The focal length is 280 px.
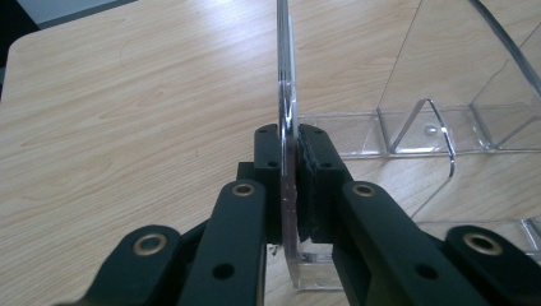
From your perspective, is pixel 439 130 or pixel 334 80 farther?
pixel 334 80

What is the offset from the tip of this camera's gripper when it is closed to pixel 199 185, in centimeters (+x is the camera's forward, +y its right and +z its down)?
(11.7, -6.2, 3.1)

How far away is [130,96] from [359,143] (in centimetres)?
23.2

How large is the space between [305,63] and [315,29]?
57mm

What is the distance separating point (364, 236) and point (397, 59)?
27.0 centimetres

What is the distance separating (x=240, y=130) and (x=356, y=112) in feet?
0.348

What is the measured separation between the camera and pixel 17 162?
0.835 feet

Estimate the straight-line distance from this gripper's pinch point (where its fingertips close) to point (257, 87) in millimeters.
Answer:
181

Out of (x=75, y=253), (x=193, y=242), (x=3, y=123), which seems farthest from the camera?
(x=3, y=123)

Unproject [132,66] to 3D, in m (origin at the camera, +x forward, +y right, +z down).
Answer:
(0.312, -0.157, -0.098)

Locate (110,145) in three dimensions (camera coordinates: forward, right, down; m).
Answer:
(0.255, -0.148, -0.007)

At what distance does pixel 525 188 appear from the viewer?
0.201 metres

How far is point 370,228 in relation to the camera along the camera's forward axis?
0.205ft

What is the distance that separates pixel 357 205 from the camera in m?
0.071

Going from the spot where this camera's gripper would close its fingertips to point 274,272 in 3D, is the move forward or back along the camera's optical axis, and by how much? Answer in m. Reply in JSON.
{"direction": "forward", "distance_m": 0.078}

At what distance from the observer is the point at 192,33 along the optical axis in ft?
1.096

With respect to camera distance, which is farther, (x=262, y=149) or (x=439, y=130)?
(x=439, y=130)

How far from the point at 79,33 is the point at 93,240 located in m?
0.290

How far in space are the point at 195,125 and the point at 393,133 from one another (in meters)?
0.176

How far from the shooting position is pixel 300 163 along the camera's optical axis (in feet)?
0.314

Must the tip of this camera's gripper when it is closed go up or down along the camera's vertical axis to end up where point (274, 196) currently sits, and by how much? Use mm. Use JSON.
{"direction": "down", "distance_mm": 18}

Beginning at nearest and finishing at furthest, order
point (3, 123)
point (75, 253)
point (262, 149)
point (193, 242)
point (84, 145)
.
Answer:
point (193, 242) → point (262, 149) → point (75, 253) → point (84, 145) → point (3, 123)

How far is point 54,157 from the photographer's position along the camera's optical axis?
0.254 meters

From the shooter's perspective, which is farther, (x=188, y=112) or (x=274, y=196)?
(x=188, y=112)

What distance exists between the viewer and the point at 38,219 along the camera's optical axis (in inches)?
8.71

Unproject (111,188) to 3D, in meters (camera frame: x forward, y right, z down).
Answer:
(0.231, -0.133, 0.029)

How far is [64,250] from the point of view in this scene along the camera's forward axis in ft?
0.676
